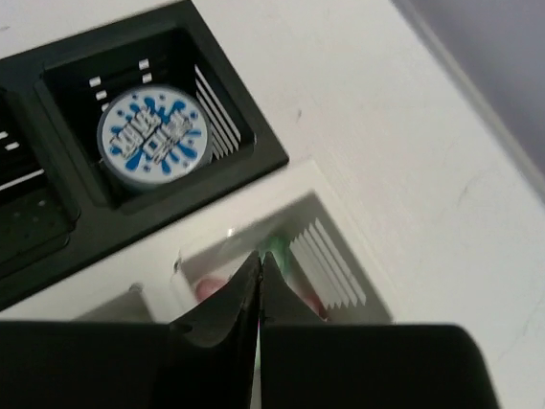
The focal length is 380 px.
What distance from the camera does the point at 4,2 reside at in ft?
1.076

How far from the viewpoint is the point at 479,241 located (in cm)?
34.2

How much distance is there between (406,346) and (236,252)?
0.209 meters

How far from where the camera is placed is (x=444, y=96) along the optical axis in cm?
38.3

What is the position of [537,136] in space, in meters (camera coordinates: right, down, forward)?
(0.274, -0.070, 0.382)

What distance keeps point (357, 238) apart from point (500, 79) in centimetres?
32.2

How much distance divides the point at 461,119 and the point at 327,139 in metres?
0.148

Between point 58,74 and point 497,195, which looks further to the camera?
point 497,195

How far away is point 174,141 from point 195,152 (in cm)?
1.4

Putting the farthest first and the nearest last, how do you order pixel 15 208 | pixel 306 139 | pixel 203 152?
pixel 306 139 → pixel 15 208 → pixel 203 152

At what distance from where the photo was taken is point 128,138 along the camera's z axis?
213 millimetres

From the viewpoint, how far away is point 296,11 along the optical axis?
380mm

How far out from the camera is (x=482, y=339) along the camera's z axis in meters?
0.316

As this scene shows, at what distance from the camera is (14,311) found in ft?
0.488

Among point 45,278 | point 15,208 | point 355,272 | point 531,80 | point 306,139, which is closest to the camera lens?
point 45,278

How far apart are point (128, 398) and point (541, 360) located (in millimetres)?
401

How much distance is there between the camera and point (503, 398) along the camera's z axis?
30.4 centimetres

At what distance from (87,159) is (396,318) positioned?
16.1 cm

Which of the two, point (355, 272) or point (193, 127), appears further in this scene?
point (193, 127)

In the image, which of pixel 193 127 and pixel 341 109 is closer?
pixel 193 127

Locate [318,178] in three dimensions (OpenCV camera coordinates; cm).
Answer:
(2.3, -1.3, 18.9)

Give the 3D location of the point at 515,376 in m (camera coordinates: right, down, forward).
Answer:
(0.210, 0.148, 0.311)

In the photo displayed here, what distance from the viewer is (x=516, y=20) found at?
350mm
